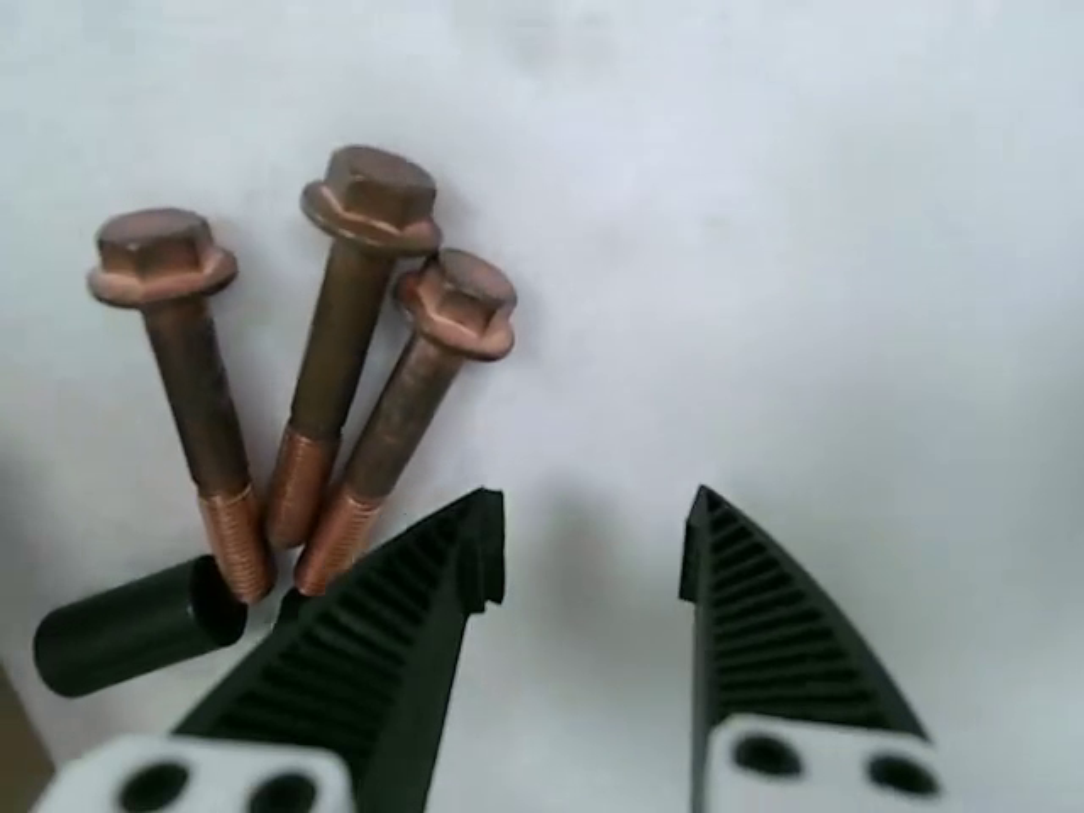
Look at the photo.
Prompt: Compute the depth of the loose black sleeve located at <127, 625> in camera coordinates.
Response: Approx. 14.5 cm

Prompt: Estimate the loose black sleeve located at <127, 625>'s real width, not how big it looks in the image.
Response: Approx. 1.7 cm

